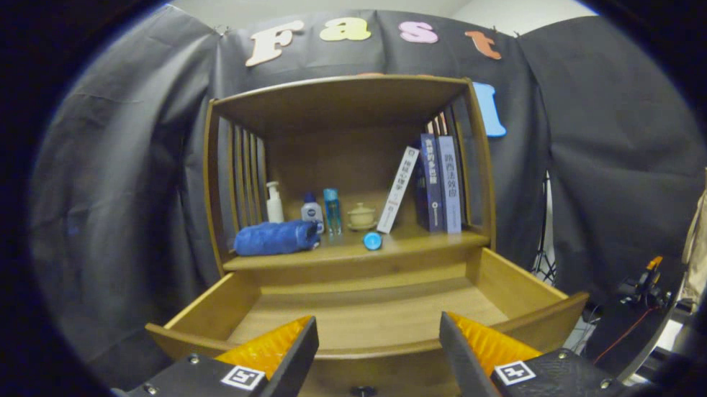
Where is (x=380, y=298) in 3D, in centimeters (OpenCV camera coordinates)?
(5.2, 23.3, 43.6)

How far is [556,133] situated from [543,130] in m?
0.086

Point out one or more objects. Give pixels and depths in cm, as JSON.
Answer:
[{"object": "wooden drawer", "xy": [374, 313], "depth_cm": 38.1}, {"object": "rolled blue cloth", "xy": [276, 238], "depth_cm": 44.4}, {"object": "wooden worktop", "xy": [417, 242], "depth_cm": 45.3}, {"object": "white pump bottle", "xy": [274, 203], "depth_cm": 64.2}, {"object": "small round blue cap", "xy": [372, 241], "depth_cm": 42.3}]

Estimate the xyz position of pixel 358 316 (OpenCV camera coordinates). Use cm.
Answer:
(0.4, 24.2, 37.4)

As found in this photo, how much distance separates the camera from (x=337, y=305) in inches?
16.73

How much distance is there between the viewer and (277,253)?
44.9 cm

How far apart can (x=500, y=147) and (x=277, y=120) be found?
0.841 m

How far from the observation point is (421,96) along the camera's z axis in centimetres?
50.0

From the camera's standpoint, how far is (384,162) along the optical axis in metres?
0.752

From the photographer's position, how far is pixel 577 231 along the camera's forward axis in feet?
2.505

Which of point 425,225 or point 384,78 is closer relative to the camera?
point 384,78

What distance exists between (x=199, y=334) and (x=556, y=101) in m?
1.637

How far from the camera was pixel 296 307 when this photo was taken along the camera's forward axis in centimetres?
42.0

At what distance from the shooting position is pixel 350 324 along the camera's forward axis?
351 mm

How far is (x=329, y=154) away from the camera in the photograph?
75.0 cm

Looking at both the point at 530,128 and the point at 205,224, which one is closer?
the point at 205,224

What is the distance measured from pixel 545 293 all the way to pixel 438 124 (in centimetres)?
56.1

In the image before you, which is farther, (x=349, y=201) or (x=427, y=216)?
(x=349, y=201)
